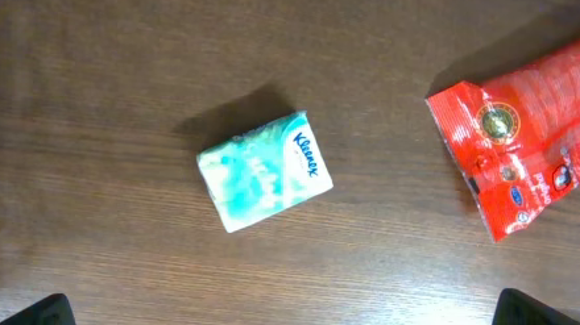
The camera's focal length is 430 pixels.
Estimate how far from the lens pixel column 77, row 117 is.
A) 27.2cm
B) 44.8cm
A)
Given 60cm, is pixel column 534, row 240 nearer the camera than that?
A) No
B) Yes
B)
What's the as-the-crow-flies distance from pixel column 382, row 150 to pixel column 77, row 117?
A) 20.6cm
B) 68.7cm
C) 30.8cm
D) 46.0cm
A)
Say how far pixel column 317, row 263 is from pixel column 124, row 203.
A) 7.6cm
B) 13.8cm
B)
